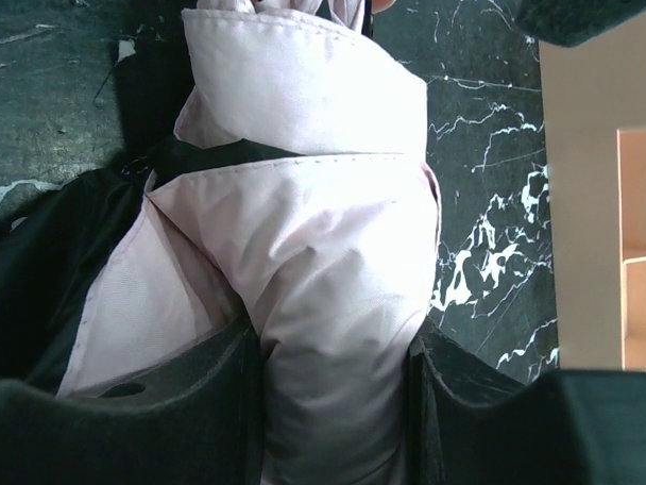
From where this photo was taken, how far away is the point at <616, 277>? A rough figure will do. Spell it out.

Twenty-seven centimetres.

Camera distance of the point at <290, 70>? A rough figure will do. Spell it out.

Ten centimetres.

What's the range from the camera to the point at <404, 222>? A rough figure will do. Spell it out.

Ten centimetres.

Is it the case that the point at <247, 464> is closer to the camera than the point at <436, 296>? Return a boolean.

True

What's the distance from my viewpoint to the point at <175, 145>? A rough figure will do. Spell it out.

Eleven centimetres.

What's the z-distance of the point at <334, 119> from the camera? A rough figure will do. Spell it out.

Ten centimetres.

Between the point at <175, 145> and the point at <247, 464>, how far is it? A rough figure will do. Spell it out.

Seven centimetres.

